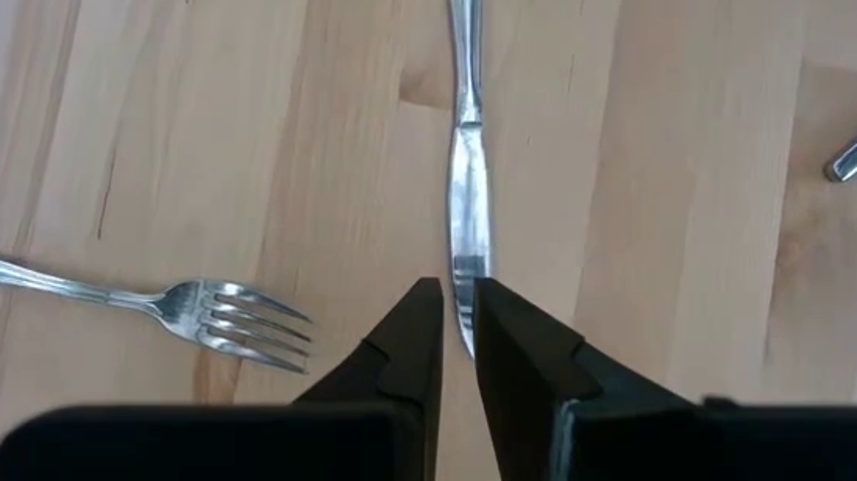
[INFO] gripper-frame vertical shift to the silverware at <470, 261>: 1.5 inches down
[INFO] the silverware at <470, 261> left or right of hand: right
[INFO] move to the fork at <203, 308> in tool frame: 3.8 inches left; 2.0 inches down; 3.5 inches forward
